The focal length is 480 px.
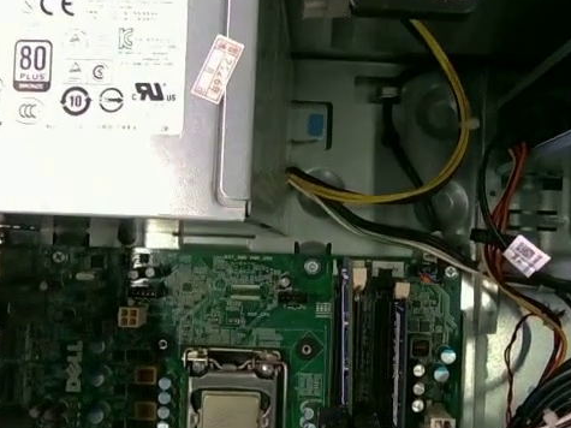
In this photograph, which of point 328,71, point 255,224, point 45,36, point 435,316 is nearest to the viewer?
point 45,36

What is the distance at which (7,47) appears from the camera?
0.381 feet

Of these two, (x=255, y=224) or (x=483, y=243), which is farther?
(x=483, y=243)

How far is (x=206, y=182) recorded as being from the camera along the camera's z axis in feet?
0.363

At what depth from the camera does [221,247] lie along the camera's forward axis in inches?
10.00

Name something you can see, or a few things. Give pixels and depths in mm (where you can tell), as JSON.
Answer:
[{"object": "CPU socket", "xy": [230, 416], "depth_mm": 239}, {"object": "blue stick", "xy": [346, 331]}]

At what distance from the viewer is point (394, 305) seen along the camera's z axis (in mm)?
231

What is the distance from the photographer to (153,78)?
113 mm

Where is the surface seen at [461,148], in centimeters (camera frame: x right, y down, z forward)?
(7.8, -2.9, 20.9)

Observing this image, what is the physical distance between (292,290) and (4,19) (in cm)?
16.9

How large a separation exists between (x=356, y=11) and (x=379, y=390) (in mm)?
182

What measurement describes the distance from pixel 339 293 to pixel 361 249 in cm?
2.8

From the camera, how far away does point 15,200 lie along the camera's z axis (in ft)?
0.374

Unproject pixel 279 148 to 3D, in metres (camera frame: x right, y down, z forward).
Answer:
(-0.002, -0.025, 0.188)

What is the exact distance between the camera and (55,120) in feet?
0.375

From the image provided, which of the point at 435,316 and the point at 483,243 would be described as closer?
the point at 483,243

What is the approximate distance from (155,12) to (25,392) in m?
0.223

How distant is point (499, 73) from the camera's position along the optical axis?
251mm
